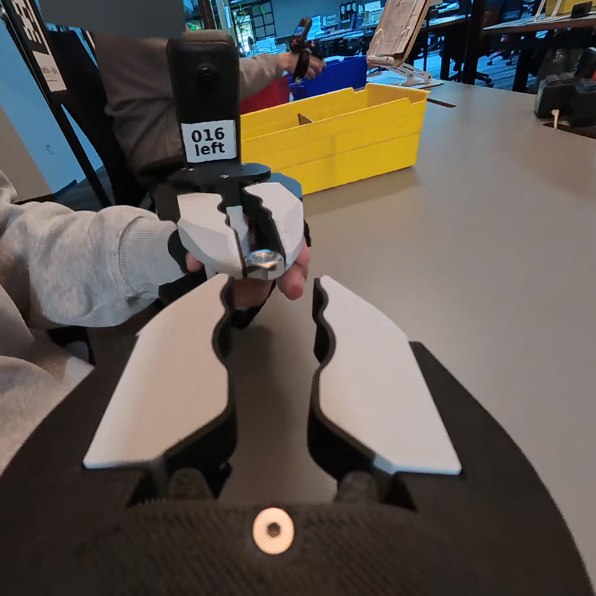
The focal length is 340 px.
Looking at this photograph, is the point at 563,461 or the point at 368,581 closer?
the point at 368,581

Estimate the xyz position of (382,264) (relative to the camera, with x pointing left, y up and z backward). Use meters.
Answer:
(-0.085, 0.034, -0.354)

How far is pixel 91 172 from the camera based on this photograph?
80.2 cm

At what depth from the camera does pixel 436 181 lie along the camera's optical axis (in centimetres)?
49.9

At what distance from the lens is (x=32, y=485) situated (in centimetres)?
5.6

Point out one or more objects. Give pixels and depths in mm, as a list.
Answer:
- black case [578,96]: 554 mm

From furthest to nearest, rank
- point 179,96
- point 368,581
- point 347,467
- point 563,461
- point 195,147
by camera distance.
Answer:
point 195,147, point 179,96, point 563,461, point 347,467, point 368,581

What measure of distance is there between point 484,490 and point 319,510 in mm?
31

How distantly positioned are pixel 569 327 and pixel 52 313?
1.452ft

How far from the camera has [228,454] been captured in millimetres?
75

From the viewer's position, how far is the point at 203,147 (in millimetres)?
250

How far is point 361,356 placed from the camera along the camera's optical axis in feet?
0.298

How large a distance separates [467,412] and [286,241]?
10.4cm

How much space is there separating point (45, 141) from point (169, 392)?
465.6 cm

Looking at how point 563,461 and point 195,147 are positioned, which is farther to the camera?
point 195,147

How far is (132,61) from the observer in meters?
0.811

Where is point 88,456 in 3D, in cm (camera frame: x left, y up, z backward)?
(4.0, -3.0, -6.1)

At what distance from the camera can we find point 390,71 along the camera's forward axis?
1.406 metres
